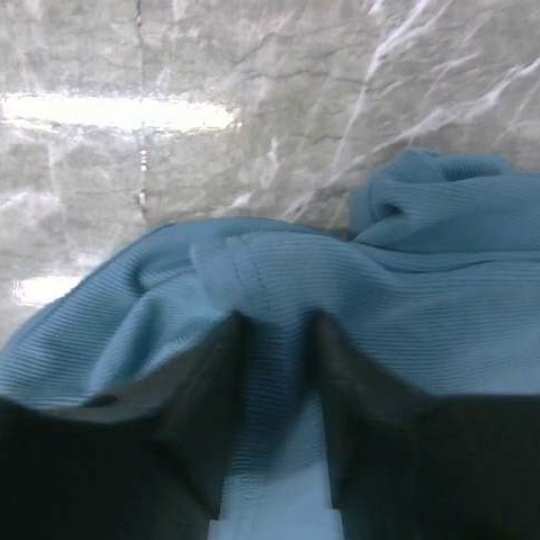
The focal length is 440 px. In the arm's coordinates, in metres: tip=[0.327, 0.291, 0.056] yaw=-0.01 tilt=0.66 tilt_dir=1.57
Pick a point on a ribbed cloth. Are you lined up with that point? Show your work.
Ribbed cloth: at (484, 276)
Spot straight below the gripper: (279, 322)
Gap right in the picture ≈ 0.070 m
Gap up in the picture ≈ 0.015 m
Picture right, in the arm's axes = (cos(yaw), sin(yaw)) = (cos(-0.01), sin(-0.01)) = (1.000, -0.010)
Picture up, in the arm's axes = (-sin(yaw), cos(yaw)) = (0.010, 1.000)
Move = gap right × picture right + gap up × picture up = 0.070 × (1.000, -0.010) + 0.015 × (0.010, 1.000) = (0.070, 0.014) m
New position = tip + move = (0.327, 0.291) + (0.070, 0.014) = (0.397, 0.305) m
Distance to move = √(0.070² + 0.014²) = 0.071 m
Lined up (within 0.02 m)? 0.071 ≥ 0.02, so no
